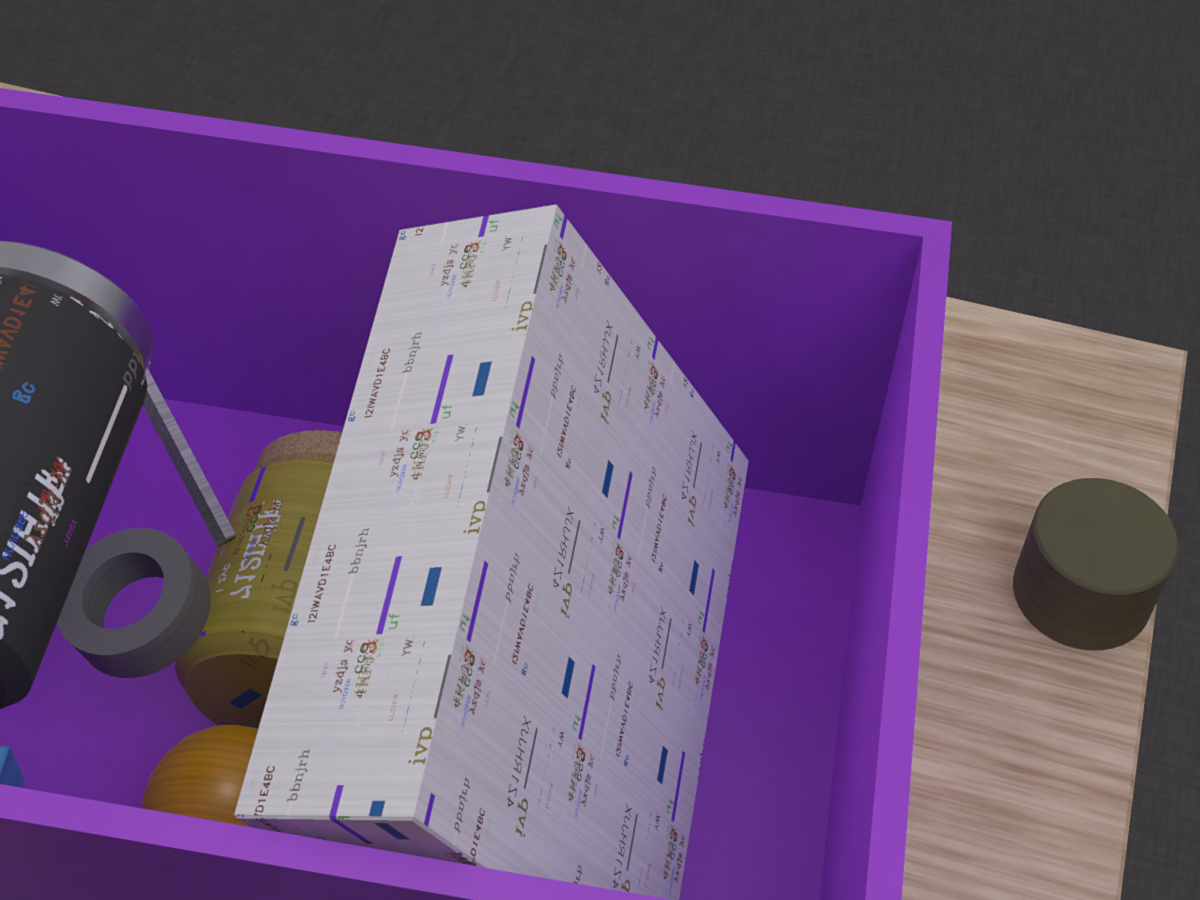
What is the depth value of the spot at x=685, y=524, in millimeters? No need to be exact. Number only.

676

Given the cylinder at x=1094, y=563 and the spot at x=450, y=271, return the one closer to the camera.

spot at x=450, y=271

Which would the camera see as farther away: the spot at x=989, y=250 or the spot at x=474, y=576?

spot at x=989, y=250

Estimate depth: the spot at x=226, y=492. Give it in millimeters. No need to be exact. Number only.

819

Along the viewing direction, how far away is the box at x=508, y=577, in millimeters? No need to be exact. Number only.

562

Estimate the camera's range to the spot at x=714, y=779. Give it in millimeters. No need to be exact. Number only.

738

